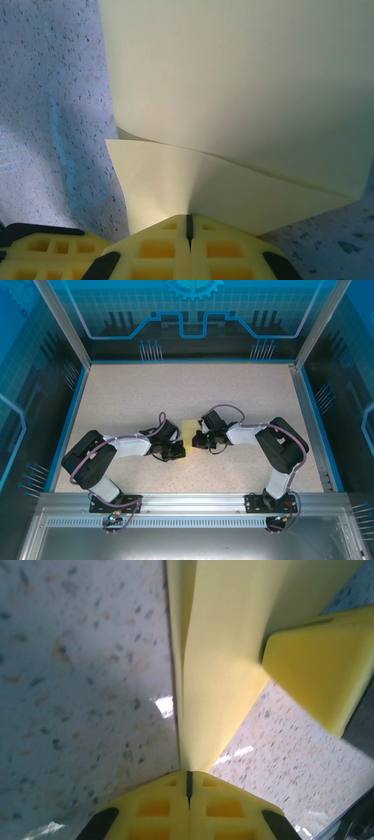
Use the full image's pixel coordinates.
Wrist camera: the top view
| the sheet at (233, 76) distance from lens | 68 mm |
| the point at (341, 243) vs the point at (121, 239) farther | The point at (121, 239) |
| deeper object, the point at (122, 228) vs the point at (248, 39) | The point at (122, 228) |
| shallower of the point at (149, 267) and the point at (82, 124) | The point at (149, 267) |
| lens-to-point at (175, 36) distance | 77 mm |
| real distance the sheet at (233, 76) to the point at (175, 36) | 26 mm |
